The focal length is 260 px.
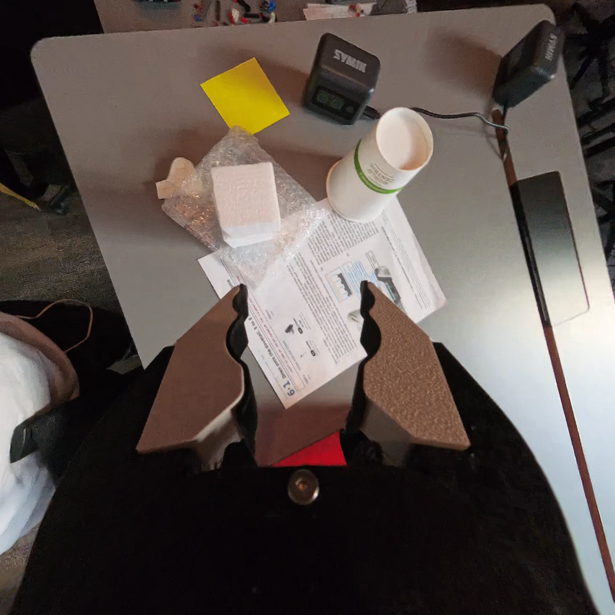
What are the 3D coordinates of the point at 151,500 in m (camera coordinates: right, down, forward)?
(-0.030, 0.037, 0.049)

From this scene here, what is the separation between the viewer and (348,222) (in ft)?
1.154

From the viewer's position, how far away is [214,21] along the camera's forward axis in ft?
2.156

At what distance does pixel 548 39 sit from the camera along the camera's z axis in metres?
0.352

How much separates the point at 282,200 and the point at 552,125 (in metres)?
0.495

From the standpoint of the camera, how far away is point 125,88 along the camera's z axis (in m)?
0.287

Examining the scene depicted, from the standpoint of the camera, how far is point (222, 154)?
289 millimetres

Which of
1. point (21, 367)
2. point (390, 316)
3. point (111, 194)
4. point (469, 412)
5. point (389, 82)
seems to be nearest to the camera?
point (469, 412)

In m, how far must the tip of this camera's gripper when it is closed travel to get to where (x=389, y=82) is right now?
0.388

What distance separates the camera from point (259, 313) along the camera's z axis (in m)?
0.324

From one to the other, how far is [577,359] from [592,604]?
59.6 centimetres

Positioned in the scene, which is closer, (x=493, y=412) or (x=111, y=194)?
(x=493, y=412)

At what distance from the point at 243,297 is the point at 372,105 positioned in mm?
380

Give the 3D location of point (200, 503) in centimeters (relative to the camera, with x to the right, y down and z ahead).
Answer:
(-2.0, 3.6, 4.8)

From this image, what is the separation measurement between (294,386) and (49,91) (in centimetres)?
42.0

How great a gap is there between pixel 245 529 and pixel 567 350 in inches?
24.06

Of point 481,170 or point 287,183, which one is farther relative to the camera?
point 481,170

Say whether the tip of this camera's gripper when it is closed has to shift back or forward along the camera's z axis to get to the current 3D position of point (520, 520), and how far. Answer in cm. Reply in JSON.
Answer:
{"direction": "back", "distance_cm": 10.4}

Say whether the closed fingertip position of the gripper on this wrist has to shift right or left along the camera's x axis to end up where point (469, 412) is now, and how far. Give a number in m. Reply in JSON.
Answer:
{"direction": "right", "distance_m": 0.044}

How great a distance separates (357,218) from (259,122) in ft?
0.559

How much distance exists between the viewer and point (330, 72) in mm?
282

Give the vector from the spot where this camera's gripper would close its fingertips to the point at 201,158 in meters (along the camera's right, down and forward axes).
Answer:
(-0.125, -0.165, 0.154)

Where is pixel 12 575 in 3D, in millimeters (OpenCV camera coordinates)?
(-1191, 1080, 1040)

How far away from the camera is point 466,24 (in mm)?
392

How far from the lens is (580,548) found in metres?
0.452

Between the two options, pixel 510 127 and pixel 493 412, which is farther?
pixel 510 127

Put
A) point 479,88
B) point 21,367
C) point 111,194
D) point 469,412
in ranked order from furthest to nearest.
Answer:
point 479,88, point 21,367, point 111,194, point 469,412
